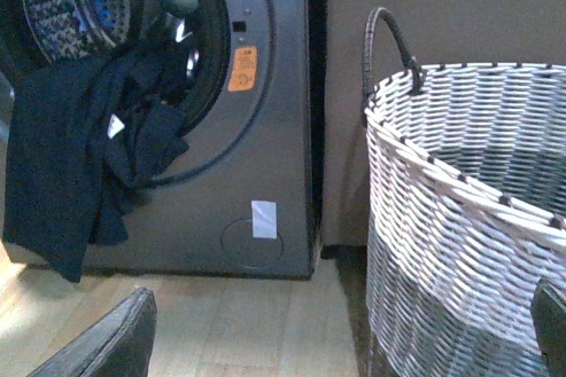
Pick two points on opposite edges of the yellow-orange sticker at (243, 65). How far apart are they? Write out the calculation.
Physical size ≈ 5.8 cm
Edge pixels: (241, 91), (246, 47)
Apparent size = √((246 − 241)² + (91 − 47)²) = 44 px
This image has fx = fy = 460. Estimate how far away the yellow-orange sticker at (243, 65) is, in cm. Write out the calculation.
Depth = focal length × physical size ÷ apparent size = 460 × 5.8 ÷ 44 = 60.6 cm
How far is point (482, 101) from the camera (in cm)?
58.6
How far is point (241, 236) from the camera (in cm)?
74.0
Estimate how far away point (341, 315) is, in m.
0.78
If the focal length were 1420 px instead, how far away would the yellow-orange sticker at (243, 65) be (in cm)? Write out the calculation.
Depth = focal length × physical size ÷ apparent size = 1420 × 5.8 ÷ 44 = 187.2 cm
